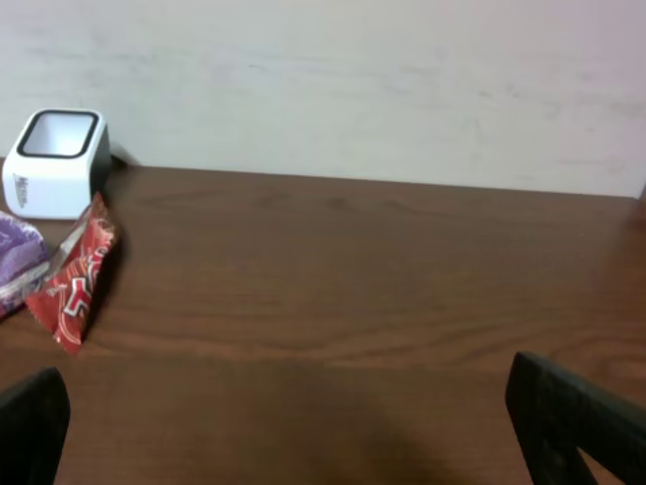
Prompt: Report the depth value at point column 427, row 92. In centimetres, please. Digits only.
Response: 57.9

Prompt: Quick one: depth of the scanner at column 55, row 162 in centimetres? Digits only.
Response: 42.0

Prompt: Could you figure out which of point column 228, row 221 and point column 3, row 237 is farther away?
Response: point column 228, row 221

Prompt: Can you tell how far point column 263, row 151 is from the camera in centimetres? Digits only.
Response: 59.6

